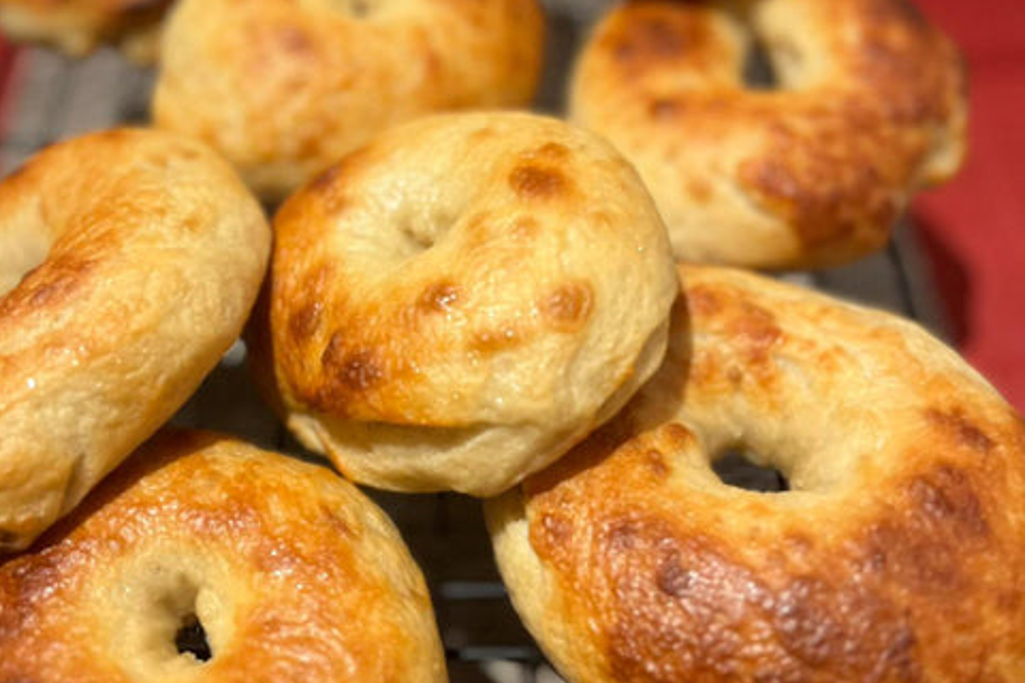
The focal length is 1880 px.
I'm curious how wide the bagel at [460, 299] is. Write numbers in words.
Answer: Nine centimetres
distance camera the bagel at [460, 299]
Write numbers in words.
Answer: Thirty-eight centimetres
